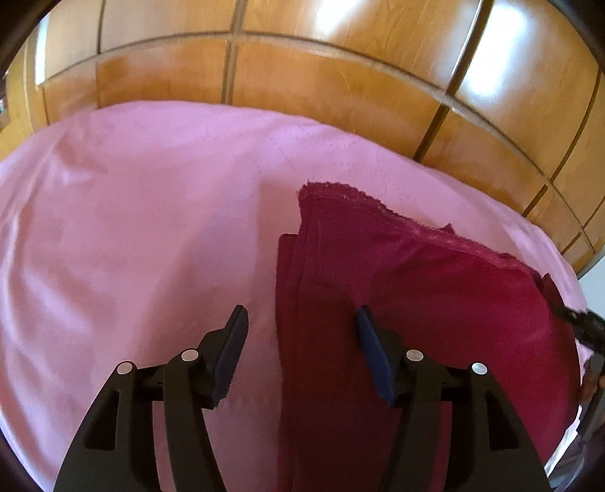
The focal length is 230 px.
(1) Range to the pink bed at pixel (132,246) (centimetres)? No need to be exact. Spell it out. Answer "can't see it" if you can't see it.
Solution: Fifteen centimetres.
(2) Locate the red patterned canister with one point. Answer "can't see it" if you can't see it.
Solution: can't see it
(3) Could you tell me how far apart the red garment at pixel (416,303) and the spot at pixel (270,84) really are (centimetres)? No need to be exact. Spell it out. Answer "can't see it" if you can't see it.
Solution: Forty-five centimetres.
